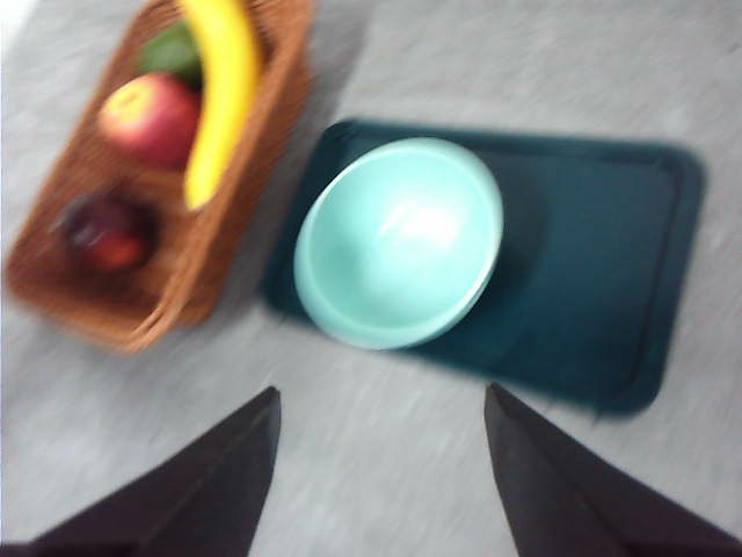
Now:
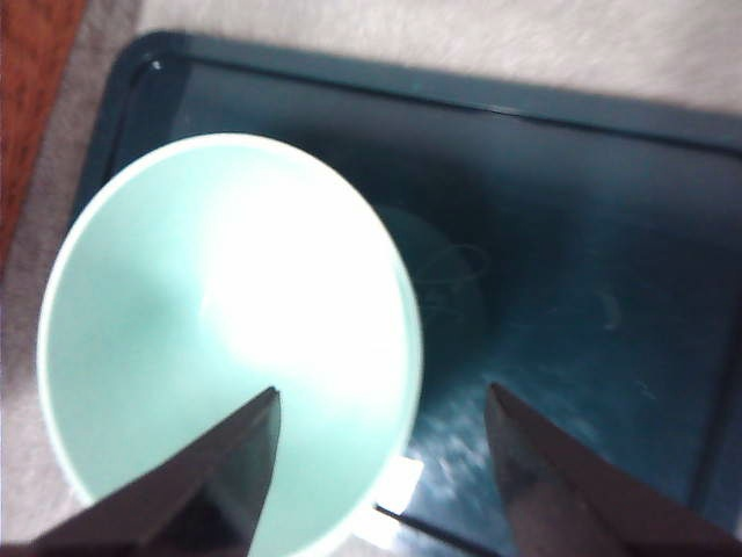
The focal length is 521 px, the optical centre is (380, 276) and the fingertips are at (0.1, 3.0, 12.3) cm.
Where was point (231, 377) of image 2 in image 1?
[389, 272]
